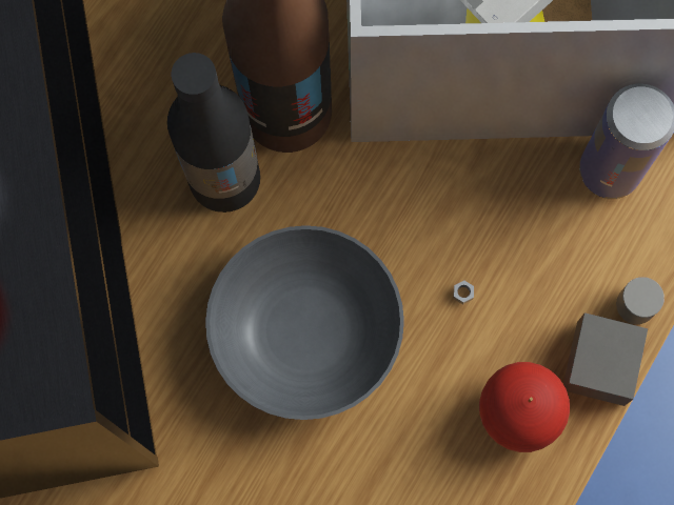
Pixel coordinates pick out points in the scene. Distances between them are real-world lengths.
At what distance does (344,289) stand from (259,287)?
69mm

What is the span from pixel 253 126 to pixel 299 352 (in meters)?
0.189

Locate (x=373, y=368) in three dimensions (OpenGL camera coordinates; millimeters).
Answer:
(29, -92, -1074)

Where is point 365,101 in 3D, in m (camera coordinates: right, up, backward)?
(0.023, 0.117, -1.054)

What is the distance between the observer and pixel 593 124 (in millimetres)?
1118

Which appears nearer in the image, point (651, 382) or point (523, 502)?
point (523, 502)

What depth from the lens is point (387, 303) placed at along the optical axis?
108.3 centimetres

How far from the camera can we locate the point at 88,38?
1168 mm

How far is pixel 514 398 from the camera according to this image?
1.026m

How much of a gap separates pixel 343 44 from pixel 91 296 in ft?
1.117

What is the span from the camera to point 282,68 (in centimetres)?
96.7

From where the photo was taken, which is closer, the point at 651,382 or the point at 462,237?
the point at 462,237

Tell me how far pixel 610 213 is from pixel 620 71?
16.1 cm

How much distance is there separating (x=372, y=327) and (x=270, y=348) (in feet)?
0.277

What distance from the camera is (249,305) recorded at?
1101mm

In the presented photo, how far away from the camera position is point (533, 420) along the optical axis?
1022mm

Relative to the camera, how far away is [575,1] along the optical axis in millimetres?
1121

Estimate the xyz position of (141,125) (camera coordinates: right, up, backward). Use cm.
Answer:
(-16.5, 10.7, -115.2)

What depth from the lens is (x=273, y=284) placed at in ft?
3.635

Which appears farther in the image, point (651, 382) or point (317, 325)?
point (651, 382)

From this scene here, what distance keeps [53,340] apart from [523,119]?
454 millimetres
